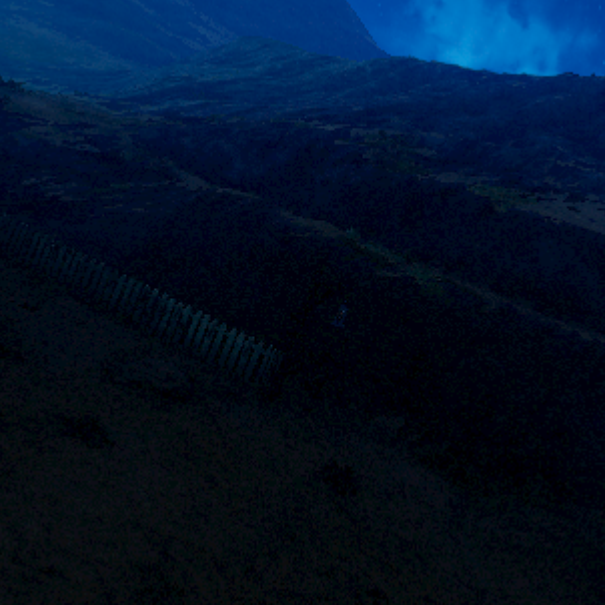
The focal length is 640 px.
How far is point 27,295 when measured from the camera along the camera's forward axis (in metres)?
15.4

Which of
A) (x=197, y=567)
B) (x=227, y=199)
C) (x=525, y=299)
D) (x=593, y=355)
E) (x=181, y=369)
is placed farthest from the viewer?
(x=227, y=199)

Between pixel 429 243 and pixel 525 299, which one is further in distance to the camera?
pixel 429 243

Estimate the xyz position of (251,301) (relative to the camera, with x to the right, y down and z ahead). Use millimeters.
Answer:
(-1189, -83, 16841)

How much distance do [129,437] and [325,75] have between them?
172 feet

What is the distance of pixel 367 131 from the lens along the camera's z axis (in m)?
32.0

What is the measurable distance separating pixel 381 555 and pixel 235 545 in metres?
2.07

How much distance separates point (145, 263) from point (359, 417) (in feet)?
28.1

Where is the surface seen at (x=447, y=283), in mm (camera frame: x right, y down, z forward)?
(3909, -541, 16690)

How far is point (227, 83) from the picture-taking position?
53230 millimetres

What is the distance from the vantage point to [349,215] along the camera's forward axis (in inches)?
911

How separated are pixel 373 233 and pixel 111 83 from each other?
57.4m

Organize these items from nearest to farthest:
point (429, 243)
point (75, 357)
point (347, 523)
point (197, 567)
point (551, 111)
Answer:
point (197, 567)
point (347, 523)
point (75, 357)
point (429, 243)
point (551, 111)

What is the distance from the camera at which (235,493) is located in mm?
9119

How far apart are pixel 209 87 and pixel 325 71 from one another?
12.6 meters

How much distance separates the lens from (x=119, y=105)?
43.7 meters

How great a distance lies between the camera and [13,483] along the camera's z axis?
763cm

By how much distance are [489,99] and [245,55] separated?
38655 millimetres

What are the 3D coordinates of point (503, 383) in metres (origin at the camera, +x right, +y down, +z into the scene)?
(4.72, 1.87, 14.48)

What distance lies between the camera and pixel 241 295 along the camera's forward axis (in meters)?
17.1

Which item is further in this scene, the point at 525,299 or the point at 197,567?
the point at 525,299

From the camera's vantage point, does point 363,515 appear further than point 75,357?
No

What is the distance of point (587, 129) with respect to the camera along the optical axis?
36123mm
